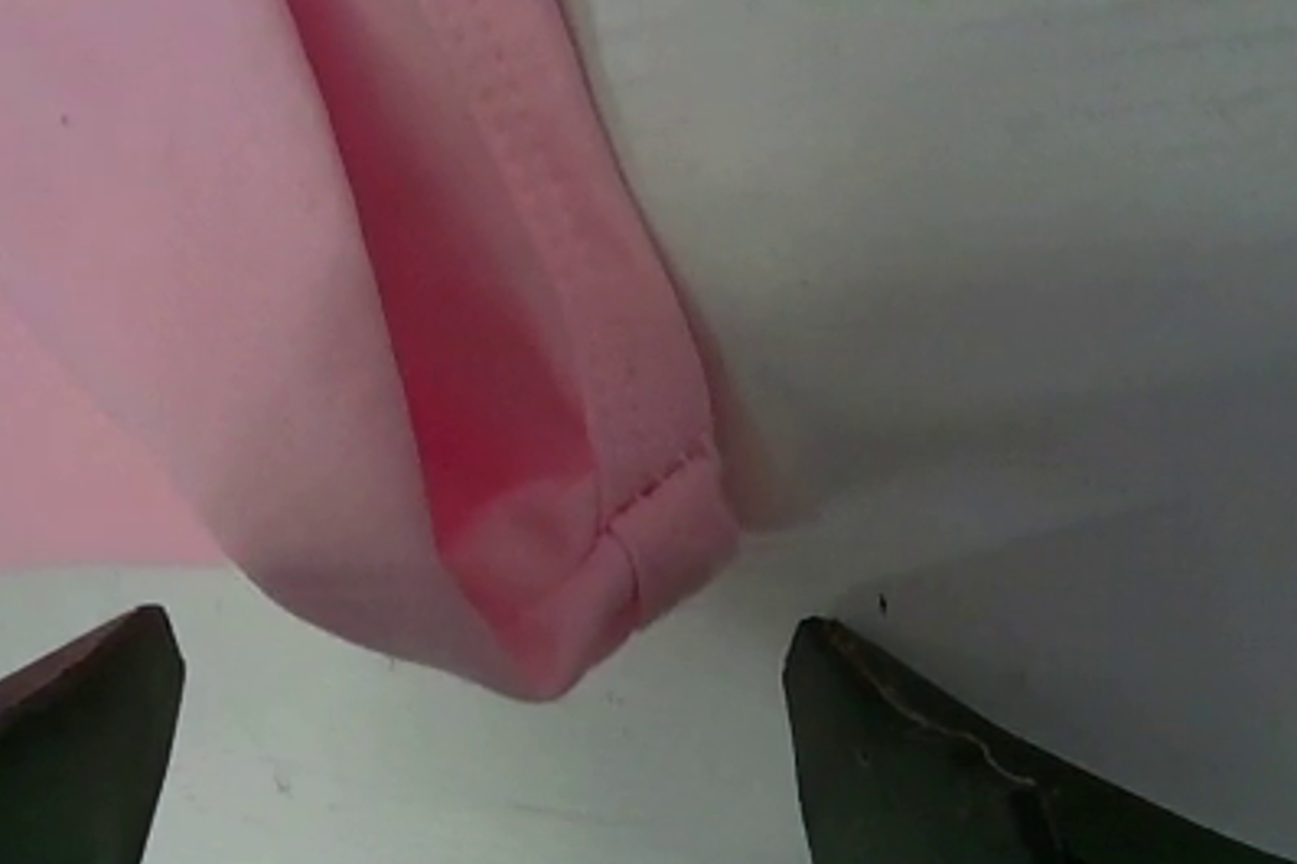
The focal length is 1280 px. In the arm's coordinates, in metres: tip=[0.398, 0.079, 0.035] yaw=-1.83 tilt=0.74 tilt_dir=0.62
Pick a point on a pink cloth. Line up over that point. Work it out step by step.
Pink cloth: at (53, 148)
Spot straight below the gripper: (481, 650)
Error right in the picture ~ -0.070 m
Error up in the picture ~ 0.050 m
Picture right, in the arm's axes = (cos(yaw), sin(yaw)) = (cos(-1.83), sin(-1.83)) = (-0.256, -0.967)
Picture up, in the arm's axes = (-sin(yaw), cos(yaw)) = (0.967, -0.256)
Move = error right * picture right + error up * picture up = -0.070 * (-0.256, -0.967) + 0.050 * (0.967, -0.256) = (0.066, 0.055) m
Target = tip + move = (0.398, 0.079) + (0.066, 0.055) = (0.464, 0.134) m
Distance to move = sqrt(0.066**2 + 0.055**2) = 0.086 m
Lined up before moving (within 0.02 m)? 0.086 >= 0.02, so no
